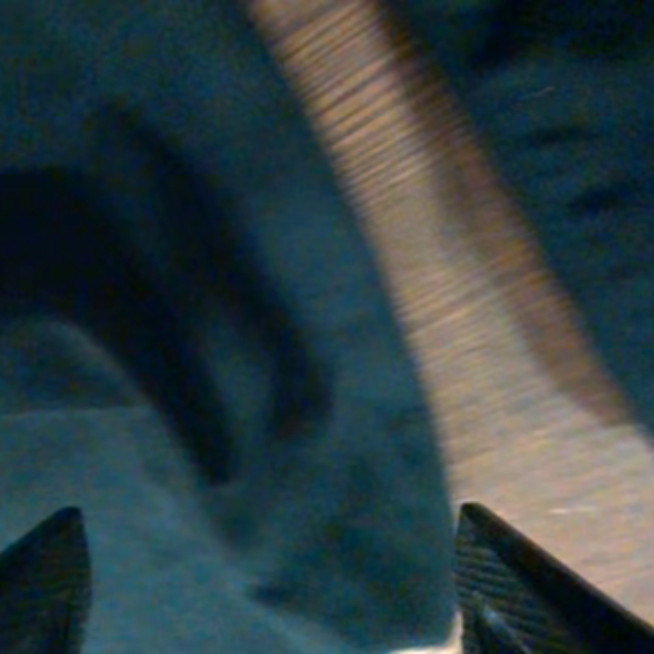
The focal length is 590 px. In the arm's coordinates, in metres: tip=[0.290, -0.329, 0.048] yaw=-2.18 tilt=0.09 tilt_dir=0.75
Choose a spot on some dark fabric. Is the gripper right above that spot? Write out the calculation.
Dark fabric: pixel (42, 307)
Where the gripper would land: (290, 377)
Error right in the image ≈ -0.057 m
Error up in the image ≈ 0.017 m
Image right, in the arm's axes = (cos(yaw), sin(yaw)) = (cos(-2.18), sin(-2.18)) = (-0.572, -0.820)
Image up, in the arm's axes = (-sin(yaw), cos(yaw)) = (0.820, -0.572)
Move = error right × image right + error up × image up = -0.057 × (-0.572, -0.820) + 0.017 × (0.820, -0.572) = (0.047, 0.037) m
Goal = tip + move = (0.290, -0.329) + (0.047, 0.037) = (0.337, -0.292) m
Length of the move = √(0.047² + 0.037²) = 0.060 m
Lined up (within 0.02 m)? 0.060 ≥ 0.02, so no
